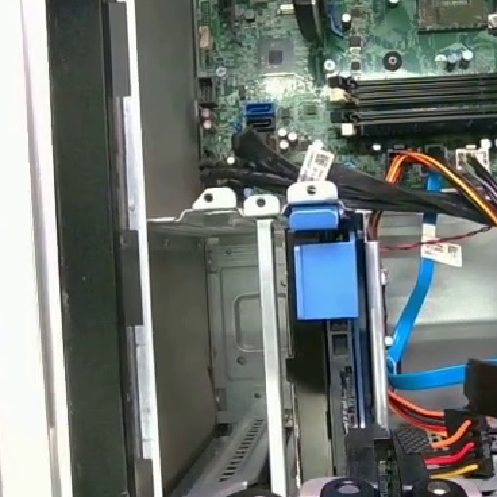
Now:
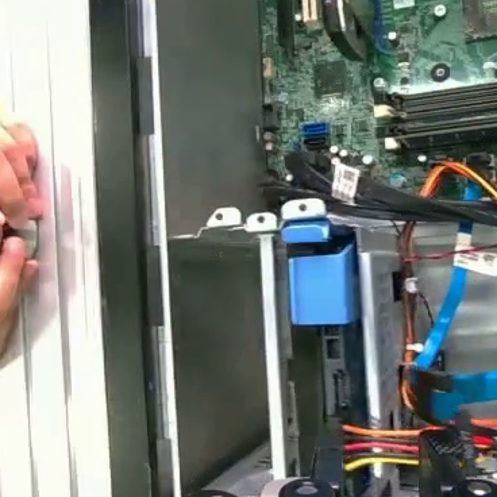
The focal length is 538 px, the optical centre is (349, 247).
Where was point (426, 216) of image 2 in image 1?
[395, 206]
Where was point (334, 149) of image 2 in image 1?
[282, 132]
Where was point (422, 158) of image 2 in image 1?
[376, 147]
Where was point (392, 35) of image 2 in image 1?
[346, 17]
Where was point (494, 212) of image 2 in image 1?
[462, 204]
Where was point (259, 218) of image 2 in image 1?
[259, 200]
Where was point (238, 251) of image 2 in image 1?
[184, 240]
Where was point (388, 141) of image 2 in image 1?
[344, 126]
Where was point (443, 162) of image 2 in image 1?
[403, 152]
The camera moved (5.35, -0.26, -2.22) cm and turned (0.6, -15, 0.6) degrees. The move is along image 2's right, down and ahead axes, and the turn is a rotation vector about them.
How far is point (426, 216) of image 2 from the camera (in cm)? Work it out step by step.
Match in image 1: (395, 206)
Lens distortion: small
With the camera's turn undone = (395, 206) rotated by (-0.6, 15, -0.6) degrees = (543, 208)
Parallax in x = 543 - 426 = 117 px
Pixels from centre = 543 - 349 = 194 px
Depth = (focal length · move right - pixels from centre · move ahead) / parallax = (538 · 5.35 - 194 · (-2.22)) / 117 = (2878.3 - (-430.68)) / 117 = 3308.98 / 117 = 28.3 cm
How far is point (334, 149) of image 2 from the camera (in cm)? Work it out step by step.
Match in image 1: (282, 132)
Lens distortion: small
With the camera's turn undone = (282, 132) rotated by (-0.6, 15, -0.6) degrees = (422, 138)
Parallax in x = 422 - 334 = 88 px
Pixels from centre = 422 - 349 = 73 px
Depth = (focal length · move right - pixels from centre · move ahead) / parallax = (538 · 5.35 - 73 · (-2.22)) / 88 = (2878.3 - (-162.06)) / 88 = 3040.36 / 88 = 34.5 cm
